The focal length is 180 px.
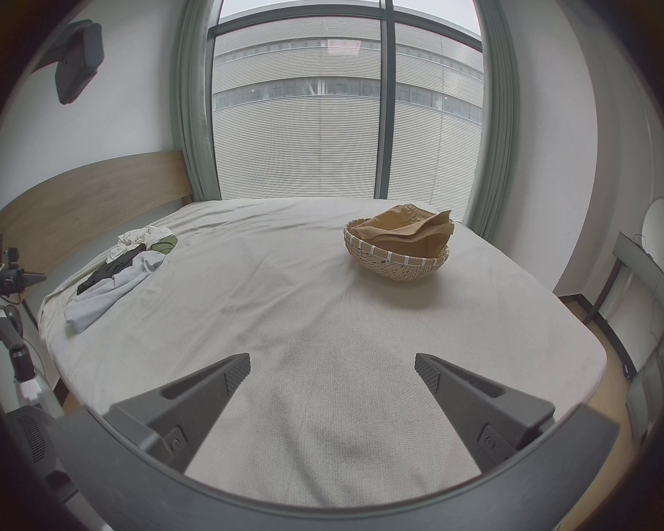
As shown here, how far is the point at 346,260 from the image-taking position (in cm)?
47.7

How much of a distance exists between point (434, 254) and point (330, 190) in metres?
1.20

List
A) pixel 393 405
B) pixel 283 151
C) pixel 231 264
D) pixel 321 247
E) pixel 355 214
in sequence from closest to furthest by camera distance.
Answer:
pixel 393 405 < pixel 231 264 < pixel 321 247 < pixel 355 214 < pixel 283 151

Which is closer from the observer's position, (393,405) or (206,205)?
(393,405)

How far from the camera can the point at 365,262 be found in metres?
0.38

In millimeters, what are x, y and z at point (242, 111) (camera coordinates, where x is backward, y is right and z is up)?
(-1054, -704, 1229)

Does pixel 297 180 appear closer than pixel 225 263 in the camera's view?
No

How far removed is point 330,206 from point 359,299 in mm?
778

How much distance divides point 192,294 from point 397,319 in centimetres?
45.0

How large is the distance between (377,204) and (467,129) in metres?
1.06

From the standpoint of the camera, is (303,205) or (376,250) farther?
(303,205)

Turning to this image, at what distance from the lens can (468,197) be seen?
1.25 metres

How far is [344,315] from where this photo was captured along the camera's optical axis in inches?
12.19

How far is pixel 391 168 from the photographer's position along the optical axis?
1218 millimetres

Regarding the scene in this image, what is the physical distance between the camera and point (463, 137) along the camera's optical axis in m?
1.02

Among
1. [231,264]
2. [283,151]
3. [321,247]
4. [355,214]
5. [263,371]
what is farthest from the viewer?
[283,151]

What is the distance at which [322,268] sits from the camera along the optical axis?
1.463 ft

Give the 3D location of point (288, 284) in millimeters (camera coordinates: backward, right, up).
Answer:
(-389, -95, -40)

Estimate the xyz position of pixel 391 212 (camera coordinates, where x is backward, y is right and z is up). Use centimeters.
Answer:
(-48.0, 17.0, 15.4)

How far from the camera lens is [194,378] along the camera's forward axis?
5.2cm

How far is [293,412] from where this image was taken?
17.6 cm

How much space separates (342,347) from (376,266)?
177mm

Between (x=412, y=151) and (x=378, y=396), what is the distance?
1506mm
